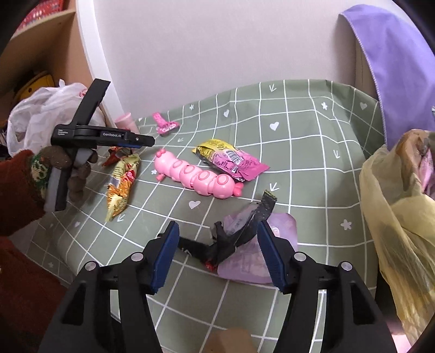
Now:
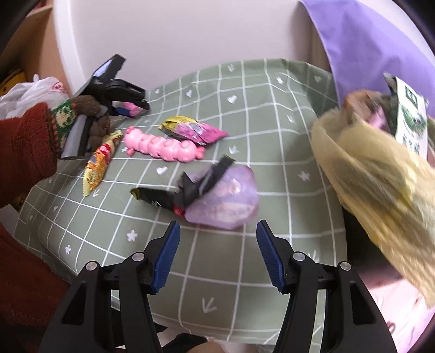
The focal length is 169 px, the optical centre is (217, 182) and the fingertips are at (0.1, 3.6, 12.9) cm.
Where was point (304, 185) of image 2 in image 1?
[344, 235]
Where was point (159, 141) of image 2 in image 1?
[193, 171]
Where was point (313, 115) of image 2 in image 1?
[358, 149]
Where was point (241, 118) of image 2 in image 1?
[283, 148]
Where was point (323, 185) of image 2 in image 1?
[364, 238]
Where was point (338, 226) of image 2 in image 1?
[371, 285]
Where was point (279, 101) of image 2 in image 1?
[325, 132]
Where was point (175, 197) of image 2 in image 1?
[208, 250]
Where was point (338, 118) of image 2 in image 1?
[388, 162]
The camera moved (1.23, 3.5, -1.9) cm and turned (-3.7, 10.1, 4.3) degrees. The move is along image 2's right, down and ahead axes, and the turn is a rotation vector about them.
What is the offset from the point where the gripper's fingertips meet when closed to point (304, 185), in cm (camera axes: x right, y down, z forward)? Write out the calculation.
Same point in image 1: (344, 235)
Lens distortion: too large to triangulate
Depth: about 18.2 cm
Right of the camera: about 10.3 cm
Down from the camera: about 0.3 cm
Offset = (right, down, depth) - fingertips = (10.3, 0.3, 18.2) - (0.1, 3.6, 12.9) = (10.2, -3.3, 5.3) cm
Between the fingers? no
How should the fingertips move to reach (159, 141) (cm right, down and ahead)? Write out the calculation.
Same point in image 1: (193, 171)
Lens distortion: too large to triangulate
Depth: about 22.8 cm
Right of the camera: about -8.3 cm
Down from the camera: about -5.9 cm
Offset = (right, down, depth) - fingertips = (-8.3, -5.9, 22.8) - (0.1, 3.6, 12.9) = (-8.4, -9.5, 9.9) cm
Between the fingers? no
